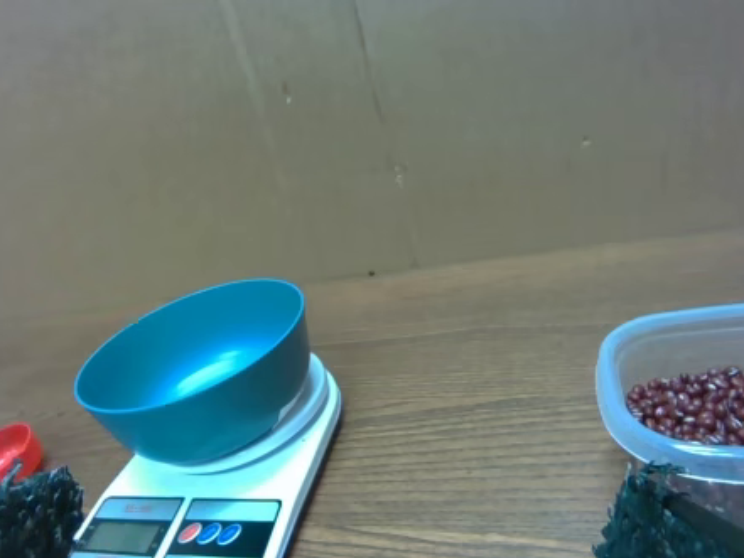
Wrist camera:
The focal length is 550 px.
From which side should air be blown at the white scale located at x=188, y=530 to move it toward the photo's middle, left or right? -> left
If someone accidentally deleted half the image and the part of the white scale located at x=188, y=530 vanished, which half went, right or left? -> left
